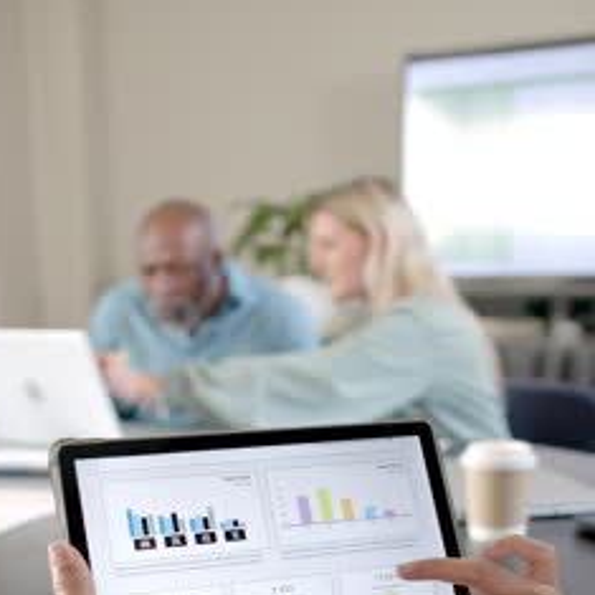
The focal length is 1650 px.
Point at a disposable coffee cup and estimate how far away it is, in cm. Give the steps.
Position in the image: (497, 487)
Endpoints: (492, 540), (502, 441)
Span in pixels = √((502 - 492)² + (540 - 441)²) = 100 px
Physical span ≈ 12.2 cm
Distance from the camera = focal length × physical span / span in pixels = 1650 × 12.2 / 100 = 201.3 cm
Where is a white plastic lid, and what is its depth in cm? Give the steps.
Position in the image: (500, 457)
Endpoints: (462, 454), (535, 457)
Span in pixels = √((535 - 462)² + (457 - 454)²) = 73 px
Physical span ≈ 9.0 cm
Distance from the camera = focal length × physical span / span in pixels = 1650 × 9.0 / 73 = 203.4 cm
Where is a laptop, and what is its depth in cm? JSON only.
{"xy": [31, 393], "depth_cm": 259.1}
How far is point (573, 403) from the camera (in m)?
2.933
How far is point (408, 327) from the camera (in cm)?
272.6
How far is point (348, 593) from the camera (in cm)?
158.1
